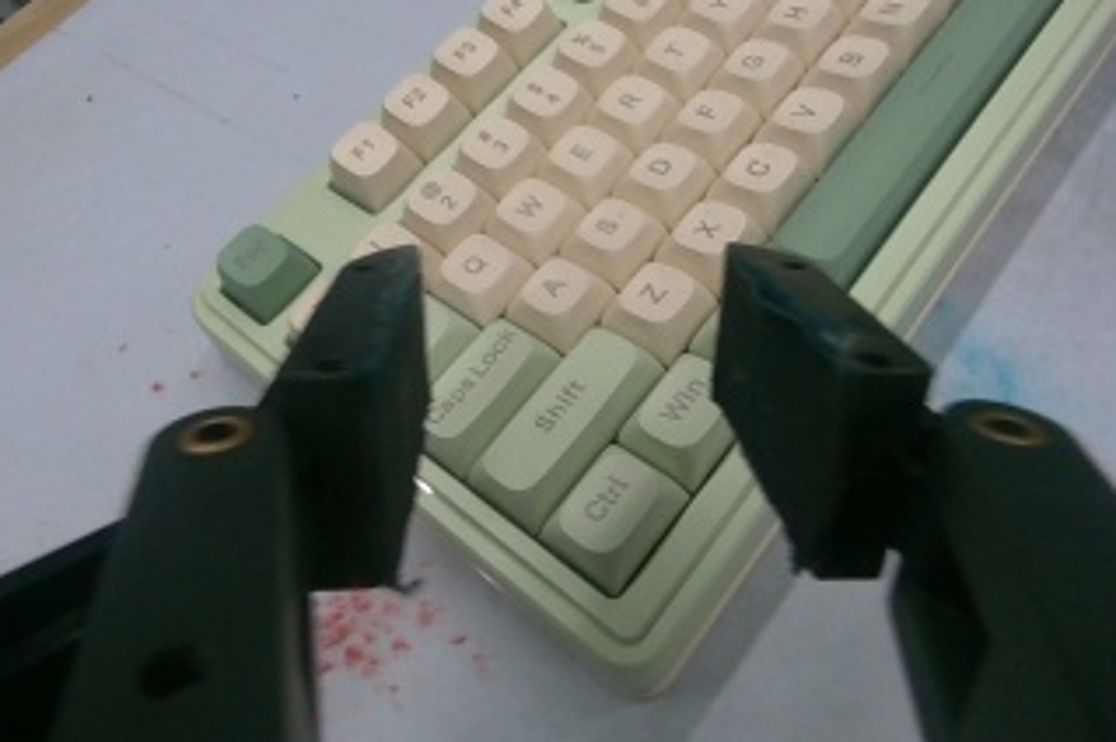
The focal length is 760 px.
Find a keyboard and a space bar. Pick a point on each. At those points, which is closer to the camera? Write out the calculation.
Keyboard: at (694, 96), depth ≈ 17.8 cm
Space bar: at (855, 208), depth ≈ 15.3 cm
Compare the depths: 15.3 < 17.8
Closer: space bar
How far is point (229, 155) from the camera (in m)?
0.266
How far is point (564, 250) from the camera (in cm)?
16.6
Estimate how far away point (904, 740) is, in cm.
12.8
